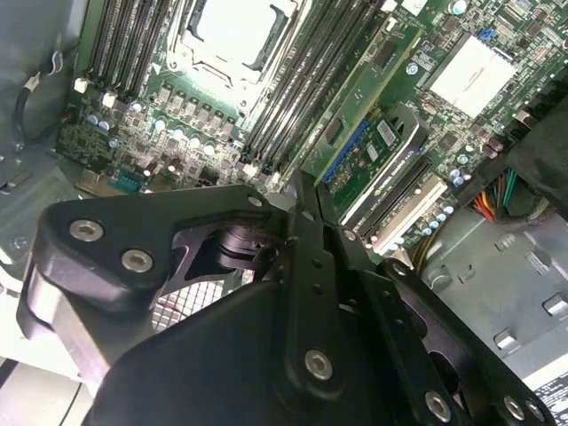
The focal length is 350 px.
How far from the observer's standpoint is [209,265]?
109mm

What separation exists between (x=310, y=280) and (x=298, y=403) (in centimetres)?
3.2

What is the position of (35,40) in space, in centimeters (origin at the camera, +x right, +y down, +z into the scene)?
(-14.5, -10.0, 20.5)

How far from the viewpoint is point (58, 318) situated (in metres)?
0.073

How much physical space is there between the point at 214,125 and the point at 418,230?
0.205 metres

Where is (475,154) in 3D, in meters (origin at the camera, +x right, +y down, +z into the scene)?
(0.157, -0.045, 0.284)

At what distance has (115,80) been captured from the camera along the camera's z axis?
0.832 ft

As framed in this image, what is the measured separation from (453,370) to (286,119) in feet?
0.694

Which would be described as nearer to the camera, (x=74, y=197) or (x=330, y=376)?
(x=330, y=376)

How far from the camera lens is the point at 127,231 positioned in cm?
7.9

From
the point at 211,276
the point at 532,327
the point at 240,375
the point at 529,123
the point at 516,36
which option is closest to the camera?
the point at 240,375

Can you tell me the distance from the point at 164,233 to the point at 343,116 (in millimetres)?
121

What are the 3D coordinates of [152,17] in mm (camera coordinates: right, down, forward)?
(-87, -129, 232)

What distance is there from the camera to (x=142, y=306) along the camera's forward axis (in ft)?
0.235

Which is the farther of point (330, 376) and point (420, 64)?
point (420, 64)

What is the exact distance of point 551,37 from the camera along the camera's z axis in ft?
0.774

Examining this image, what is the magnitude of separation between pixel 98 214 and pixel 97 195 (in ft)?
0.740

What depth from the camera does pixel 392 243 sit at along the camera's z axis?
1.045ft

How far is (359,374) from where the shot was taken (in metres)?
0.075

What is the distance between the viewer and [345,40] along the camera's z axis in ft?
0.778

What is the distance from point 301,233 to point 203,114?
0.595ft

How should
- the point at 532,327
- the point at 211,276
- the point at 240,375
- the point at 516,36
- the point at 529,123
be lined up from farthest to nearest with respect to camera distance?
the point at 529,123 → the point at 516,36 → the point at 532,327 → the point at 211,276 → the point at 240,375

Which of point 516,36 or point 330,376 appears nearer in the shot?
point 330,376
